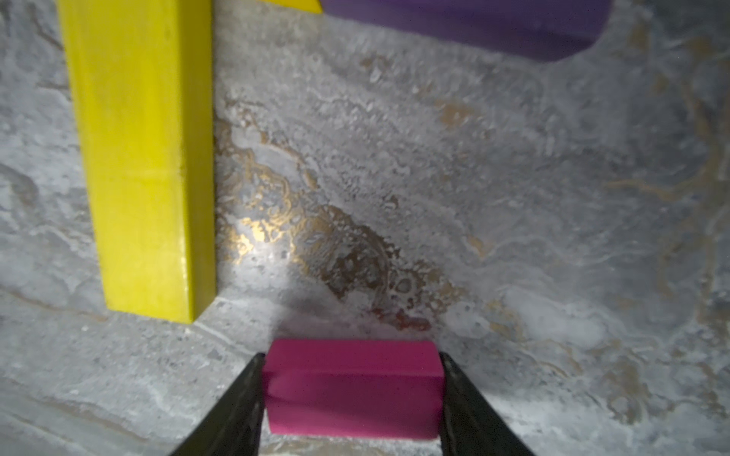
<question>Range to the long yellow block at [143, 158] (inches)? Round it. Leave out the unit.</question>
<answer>3</answer>
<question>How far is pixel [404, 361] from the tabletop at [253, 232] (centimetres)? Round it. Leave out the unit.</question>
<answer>7</answer>
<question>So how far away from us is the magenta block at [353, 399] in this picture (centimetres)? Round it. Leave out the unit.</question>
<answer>9</answer>
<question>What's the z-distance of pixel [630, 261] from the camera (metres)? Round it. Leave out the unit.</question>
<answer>0.08</answer>
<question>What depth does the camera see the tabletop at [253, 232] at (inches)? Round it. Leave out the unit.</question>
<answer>3</answer>
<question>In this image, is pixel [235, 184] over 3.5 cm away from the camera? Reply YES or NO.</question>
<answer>YES.</answer>
